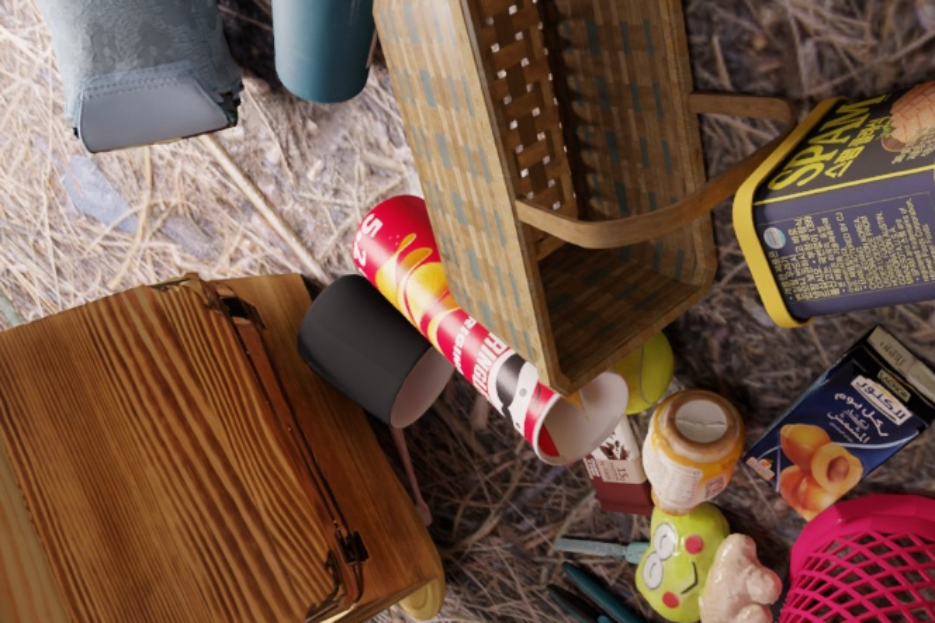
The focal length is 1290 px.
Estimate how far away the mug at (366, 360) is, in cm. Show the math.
Edge pixels: (315, 297), (427, 410)
Real span across the line of sight ≈ 12.0 cm
Span in the image = √((427 - 315)² + (410 - 297)²) = 159 px
Distance = focal length · real span / span in the image = 1290 · 12.0 / 159 = 97.4 cm
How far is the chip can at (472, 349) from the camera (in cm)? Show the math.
Edge pixels: (370, 209), (604, 443)
Real span across the line of sight ≈ 21.3 cm
Span in the image = √((604 - 370)² + (443 - 209)²) = 331 px
Distance = focal length · real span / span in the image = 1290 · 21.3 / 331 = 83.0 cm
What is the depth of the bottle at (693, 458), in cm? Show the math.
Edge pixels: (689, 388), (689, 512)
Real span across the line of sight ≈ 8.3 cm
Span in the image = 512 - 388 = 124 px
Distance = focal length · real span / span in the image = 1290 · 8.3 / 124 = 86.3 cm
